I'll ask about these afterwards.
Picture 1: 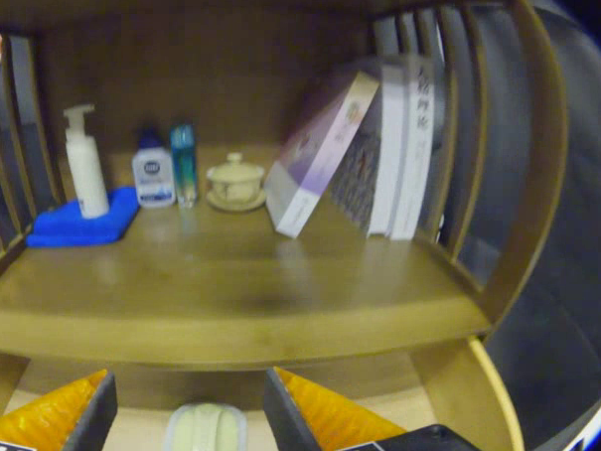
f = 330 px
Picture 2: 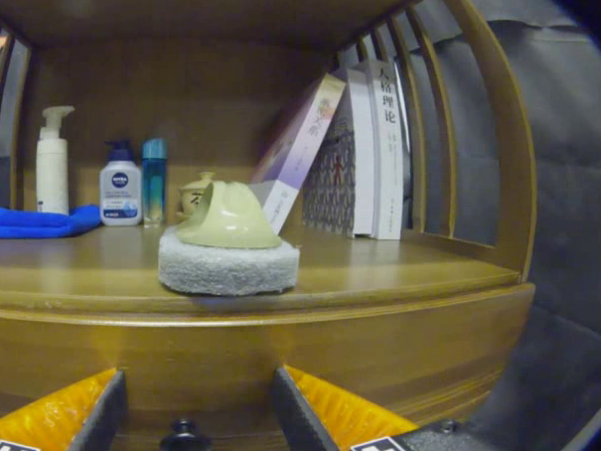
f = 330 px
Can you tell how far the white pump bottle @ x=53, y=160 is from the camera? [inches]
Depth: 12.9 inches.

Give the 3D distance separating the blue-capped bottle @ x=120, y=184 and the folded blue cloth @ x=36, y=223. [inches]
roughly 5.8 inches

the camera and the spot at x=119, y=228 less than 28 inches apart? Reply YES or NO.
YES

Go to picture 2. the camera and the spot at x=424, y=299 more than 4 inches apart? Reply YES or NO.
YES

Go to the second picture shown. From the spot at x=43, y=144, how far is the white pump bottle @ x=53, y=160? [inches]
I get 1.2 inches.

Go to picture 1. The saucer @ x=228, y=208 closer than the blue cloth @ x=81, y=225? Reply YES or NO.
NO

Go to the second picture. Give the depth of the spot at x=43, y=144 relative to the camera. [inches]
12.5 inches or so.

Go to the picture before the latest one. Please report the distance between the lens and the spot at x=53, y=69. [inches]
Roughly 13.6 inches from the viewpoint.

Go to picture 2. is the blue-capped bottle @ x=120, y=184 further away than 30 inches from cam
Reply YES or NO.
NO

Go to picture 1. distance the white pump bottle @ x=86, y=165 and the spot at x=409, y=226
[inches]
About 17.7 inches.

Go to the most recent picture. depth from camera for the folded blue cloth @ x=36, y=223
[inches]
The folded blue cloth @ x=36, y=223 sits about 10.7 inches away.

